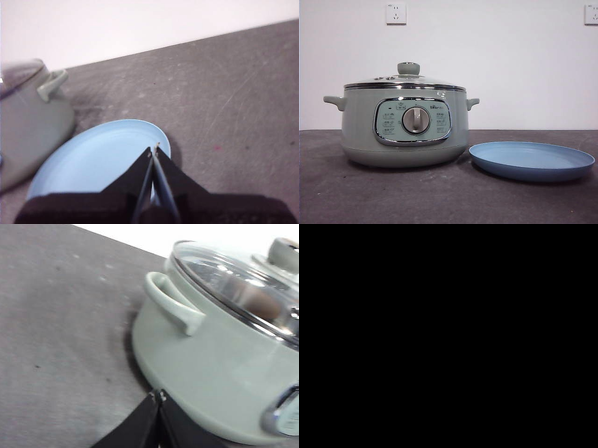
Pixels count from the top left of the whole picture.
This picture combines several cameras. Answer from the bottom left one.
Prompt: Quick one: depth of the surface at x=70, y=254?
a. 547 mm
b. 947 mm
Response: a. 547 mm

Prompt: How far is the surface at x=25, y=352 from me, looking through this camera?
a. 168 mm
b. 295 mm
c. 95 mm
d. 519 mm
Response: b. 295 mm

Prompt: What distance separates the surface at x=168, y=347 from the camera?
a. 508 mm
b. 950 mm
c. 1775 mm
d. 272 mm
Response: d. 272 mm

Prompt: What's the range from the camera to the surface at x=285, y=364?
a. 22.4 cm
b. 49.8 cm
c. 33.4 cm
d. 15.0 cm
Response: a. 22.4 cm

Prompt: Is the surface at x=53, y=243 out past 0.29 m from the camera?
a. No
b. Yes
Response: b. Yes

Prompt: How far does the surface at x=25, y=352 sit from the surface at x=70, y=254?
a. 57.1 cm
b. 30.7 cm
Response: b. 30.7 cm

